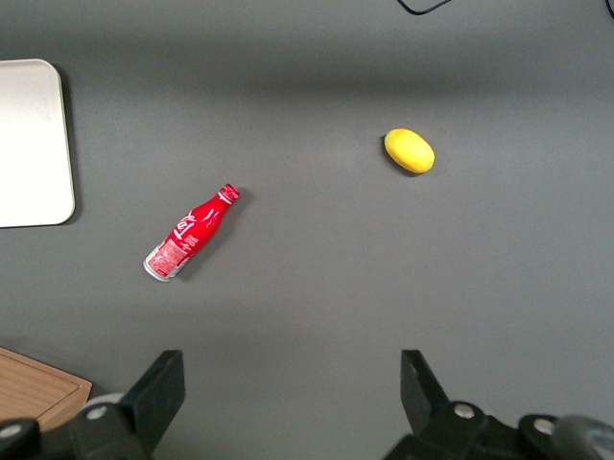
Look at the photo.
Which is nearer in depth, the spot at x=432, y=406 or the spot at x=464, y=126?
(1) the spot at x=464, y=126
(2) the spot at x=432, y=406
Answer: (2) the spot at x=432, y=406
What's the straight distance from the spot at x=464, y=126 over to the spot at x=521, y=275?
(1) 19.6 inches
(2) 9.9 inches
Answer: (2) 9.9 inches
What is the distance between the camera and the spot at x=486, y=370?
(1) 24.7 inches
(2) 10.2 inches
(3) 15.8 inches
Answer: (1) 24.7 inches
